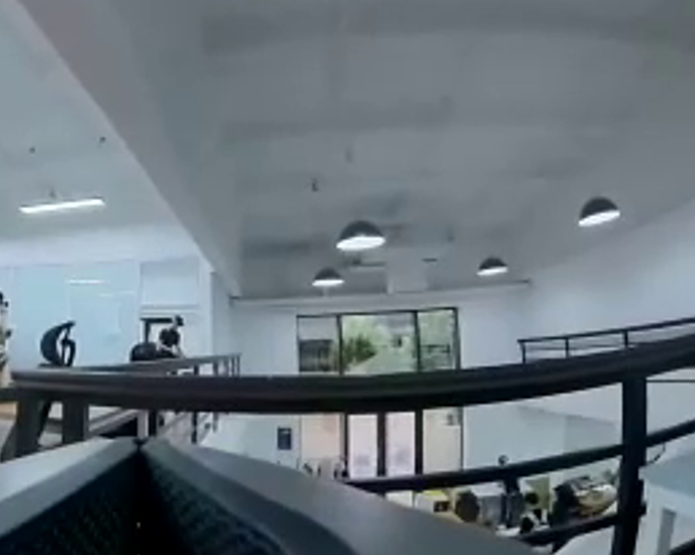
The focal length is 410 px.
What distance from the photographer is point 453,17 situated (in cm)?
355.8

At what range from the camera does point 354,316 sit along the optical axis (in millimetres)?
6975

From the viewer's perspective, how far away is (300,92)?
4.194 metres

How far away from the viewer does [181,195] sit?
2.653m

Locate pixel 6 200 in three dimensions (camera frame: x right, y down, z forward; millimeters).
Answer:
(-5128, -1211, 4688)

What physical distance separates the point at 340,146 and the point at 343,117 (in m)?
0.691

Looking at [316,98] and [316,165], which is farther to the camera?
[316,165]

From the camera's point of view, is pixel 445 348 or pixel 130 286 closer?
pixel 130 286

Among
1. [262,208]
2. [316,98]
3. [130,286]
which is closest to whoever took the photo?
[316,98]

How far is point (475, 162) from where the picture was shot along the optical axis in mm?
6552

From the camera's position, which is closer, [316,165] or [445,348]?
[316,165]

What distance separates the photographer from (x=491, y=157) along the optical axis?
641.8cm

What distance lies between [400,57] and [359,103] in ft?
2.525

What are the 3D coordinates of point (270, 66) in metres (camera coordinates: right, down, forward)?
(-0.606, -2.034, 3.676)

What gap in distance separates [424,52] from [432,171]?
273.8 cm

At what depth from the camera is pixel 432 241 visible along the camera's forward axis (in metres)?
7.623

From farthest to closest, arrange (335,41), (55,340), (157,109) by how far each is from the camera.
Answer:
(335,41) > (157,109) > (55,340)

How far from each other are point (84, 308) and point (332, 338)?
153.63 inches

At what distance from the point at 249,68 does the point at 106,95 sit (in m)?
2.532

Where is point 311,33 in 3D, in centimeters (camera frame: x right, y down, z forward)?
(-17.3, -214.3, 339.5)

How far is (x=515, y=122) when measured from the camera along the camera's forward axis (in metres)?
5.570

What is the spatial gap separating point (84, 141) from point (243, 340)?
3.989m

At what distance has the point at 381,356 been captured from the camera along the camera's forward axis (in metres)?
6.844
